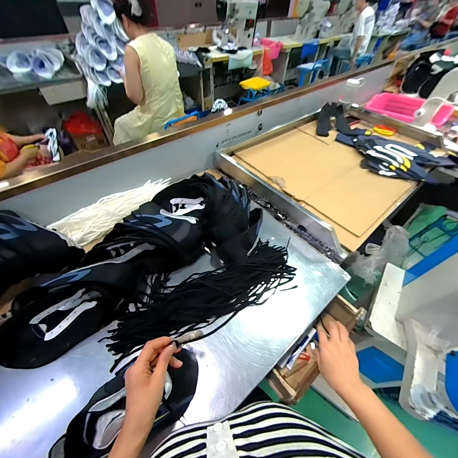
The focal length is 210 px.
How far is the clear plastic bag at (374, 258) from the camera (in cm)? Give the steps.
Endpoints: (354, 274), (406, 231)
True size ≈ 38.5 cm
Apparent size = √((406 - 354)² + (274 - 231)²) = 67 px
Depth = focal length · true size / apparent size = 210 · 38.5 / 67 = 120.7 cm
